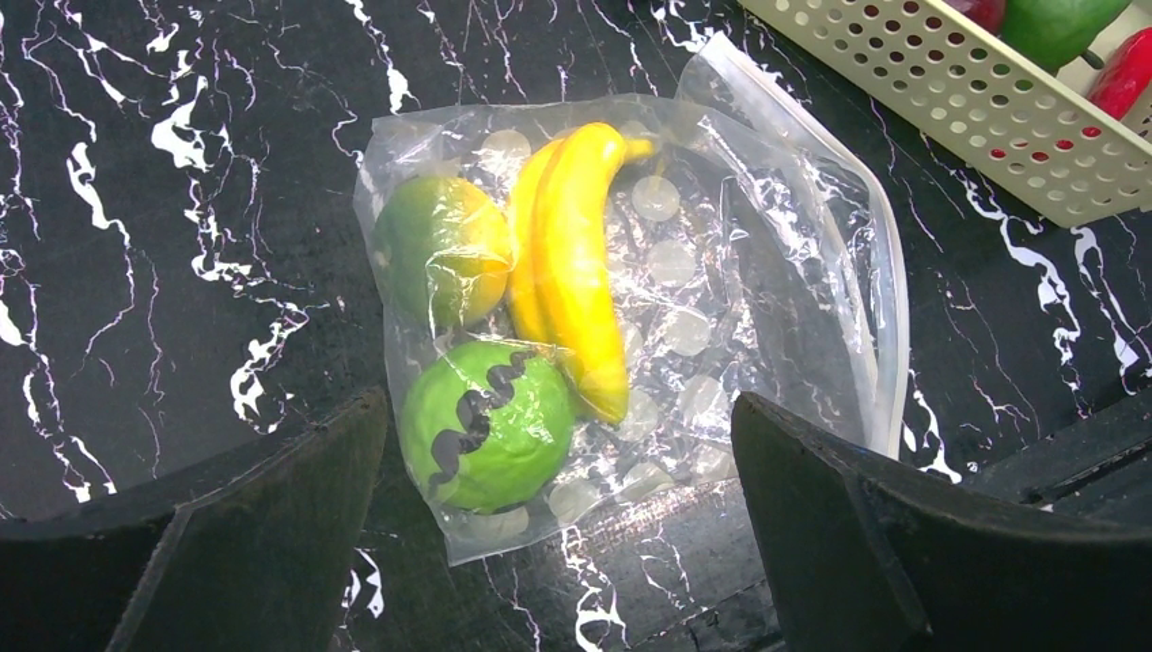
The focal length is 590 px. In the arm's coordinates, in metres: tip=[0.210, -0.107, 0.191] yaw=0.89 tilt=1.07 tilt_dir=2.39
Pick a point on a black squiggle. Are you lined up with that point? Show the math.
Black squiggle: at (454, 442)
Spot straight below the gripper: (530, 418)
Offset right in the image: about -0.032 m
Offset up in the image: about -0.010 m
Image right, in the arm's axes = (cos(yaw), sin(yaw)) = (cos(0.89), sin(0.89)) = (0.629, 0.777)
Image up, in the arm's axes = (-sin(yaw), cos(yaw)) = (-0.777, 0.629)
Move = offset right * image right + offset up * image up = -0.032 * (0.629, 0.777) + (-0.010) * (-0.777, 0.629) = (-0.012, -0.031) m
Goal = tip + move = (0.210, -0.107) + (-0.012, -0.031) = (0.198, -0.138) m
Length of the move = sqrt((-0.012)^2 + (-0.031)^2) = 0.033 m
Lined up (within 0.02 m)? 0.033 >= 0.02, so no
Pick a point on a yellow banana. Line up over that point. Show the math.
Yellow banana: at (569, 257)
Spot straight below the gripper: (530, 418)
Offset right in the image: about 0.018 m
Offset up in the image: about 0.075 m
Image right, in the arm's axes = (cos(yaw), sin(yaw)) = (cos(0.89), sin(0.89)) = (0.629, 0.777)
Image up, in the arm's axes = (-sin(yaw), cos(yaw)) = (-0.777, 0.629)
Move = offset right * image right + offset up * image up = 0.018 * (0.629, 0.777) + 0.075 * (-0.777, 0.629) = (-0.047, 0.061) m
Goal = tip + move = (0.210, -0.107) + (-0.047, 0.061) = (0.163, -0.046) m
Length of the move = sqrt((-0.047)^2 + 0.061^2) = 0.077 m
Lined up before moving (within 0.02 m)? 0.077 >= 0.02, so no
